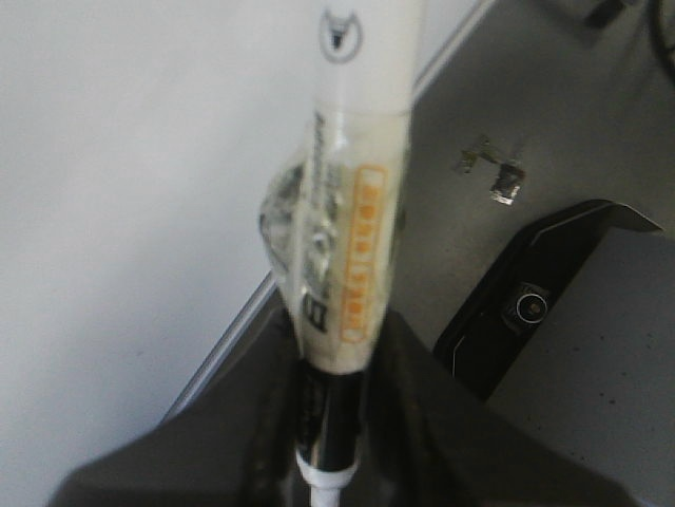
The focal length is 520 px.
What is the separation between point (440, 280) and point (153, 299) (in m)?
0.784

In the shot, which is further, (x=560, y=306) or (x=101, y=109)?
(x=560, y=306)

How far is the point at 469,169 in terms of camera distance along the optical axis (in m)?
1.062

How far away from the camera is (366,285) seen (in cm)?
9.1

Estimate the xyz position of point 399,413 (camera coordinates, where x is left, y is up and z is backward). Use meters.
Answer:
(-0.010, -0.030, -0.084)

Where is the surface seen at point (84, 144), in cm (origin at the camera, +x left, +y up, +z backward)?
(12.6, 4.3, -25.9)

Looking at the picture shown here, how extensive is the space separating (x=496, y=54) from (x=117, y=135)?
97.9 centimetres

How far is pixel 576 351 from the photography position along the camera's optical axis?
716 millimetres

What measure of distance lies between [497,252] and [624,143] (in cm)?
33.9

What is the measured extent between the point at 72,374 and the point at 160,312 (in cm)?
6.1

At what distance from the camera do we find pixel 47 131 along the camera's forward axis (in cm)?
24.6

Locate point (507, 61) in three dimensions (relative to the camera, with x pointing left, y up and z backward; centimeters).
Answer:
(-35.2, 34.8, -108.0)

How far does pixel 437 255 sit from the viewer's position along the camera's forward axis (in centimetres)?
105.0

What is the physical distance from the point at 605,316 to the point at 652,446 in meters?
0.212

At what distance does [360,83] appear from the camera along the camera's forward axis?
0.245 feet

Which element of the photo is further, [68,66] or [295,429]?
[68,66]

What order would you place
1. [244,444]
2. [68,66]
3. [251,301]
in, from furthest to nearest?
[251,301]
[68,66]
[244,444]

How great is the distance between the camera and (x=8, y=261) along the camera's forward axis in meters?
0.260

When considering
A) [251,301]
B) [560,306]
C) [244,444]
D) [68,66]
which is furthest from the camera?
[560,306]

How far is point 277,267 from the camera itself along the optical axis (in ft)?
0.339

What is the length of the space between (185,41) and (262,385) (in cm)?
23.2

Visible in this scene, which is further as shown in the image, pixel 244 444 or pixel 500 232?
pixel 500 232

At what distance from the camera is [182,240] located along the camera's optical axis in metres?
0.328
